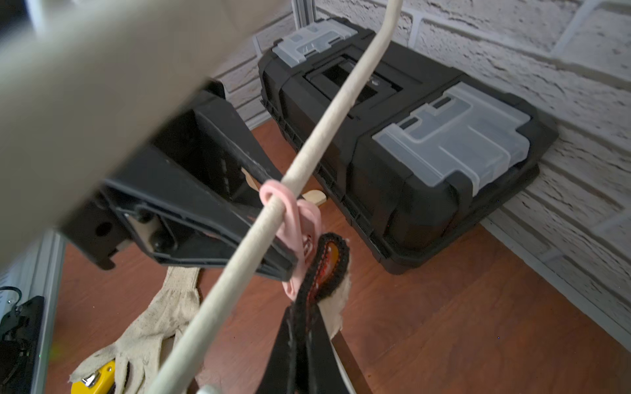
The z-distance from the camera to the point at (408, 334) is 11.4 in.
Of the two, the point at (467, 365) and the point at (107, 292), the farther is the point at (107, 292).
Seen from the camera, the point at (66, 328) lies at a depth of 15.2 in.
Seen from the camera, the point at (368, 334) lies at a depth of 11.7 in.
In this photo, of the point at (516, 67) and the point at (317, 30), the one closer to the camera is the point at (516, 67).
